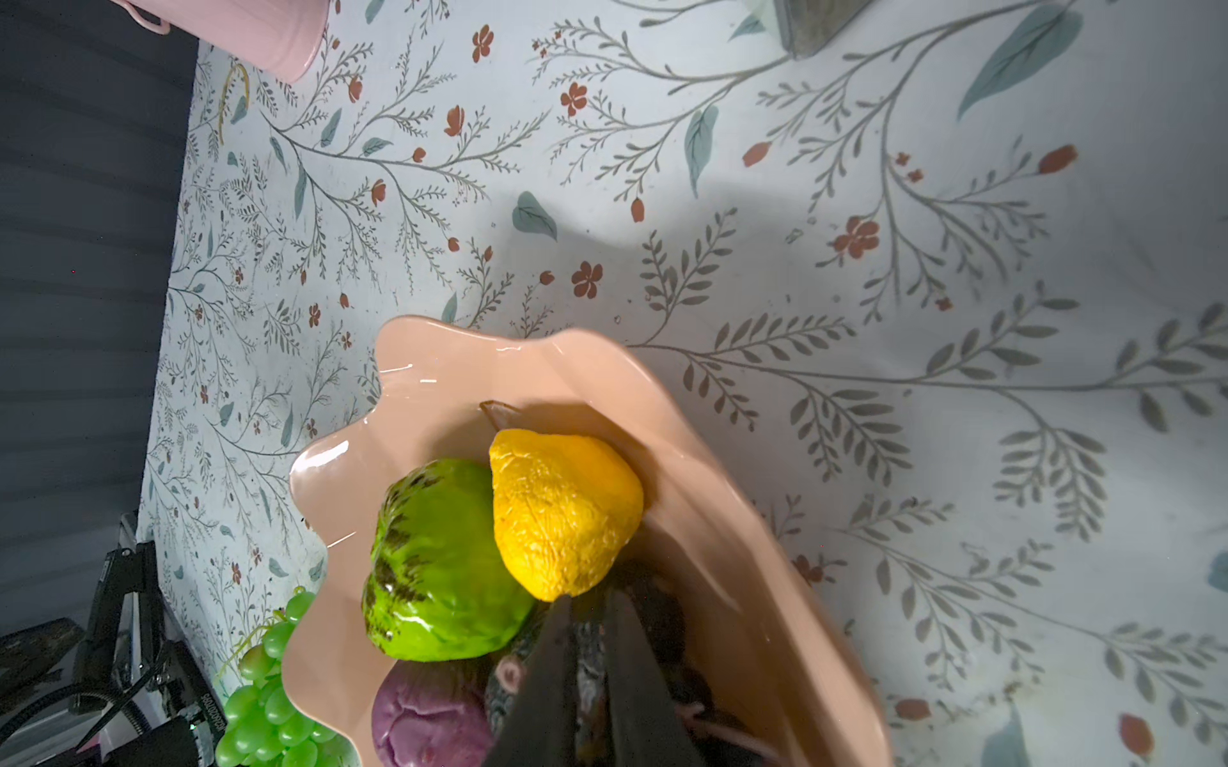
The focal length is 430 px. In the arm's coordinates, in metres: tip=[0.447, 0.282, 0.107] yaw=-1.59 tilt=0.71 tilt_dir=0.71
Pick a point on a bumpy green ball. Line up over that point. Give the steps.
Bumpy green ball: at (445, 603)
Going straight down, the gripper lands at: (685, 530)
Gap right in the picture ≈ -0.068 m
Gap up in the picture ≈ -0.020 m
Picture right, in the arm's axes = (cos(yaw), sin(yaw)) = (cos(-1.59), sin(-1.59)) = (-0.019, -1.000)
Picture up, in the arm's axes = (-sin(yaw), cos(yaw)) = (1.000, -0.019)
Move = gap right · picture right + gap up · picture up = -0.068 · (-0.019, -1.000) + (-0.020) · (1.000, -0.019) = (-0.019, 0.068) m
New position = tip + move = (0.447, 0.282) + (-0.019, 0.068) = (0.428, 0.350) m
Length of the move = √((-0.019)² + 0.068²) = 0.071 m
Lined up to begin with (within 0.02 m)? 0.071 ≥ 0.02, so no
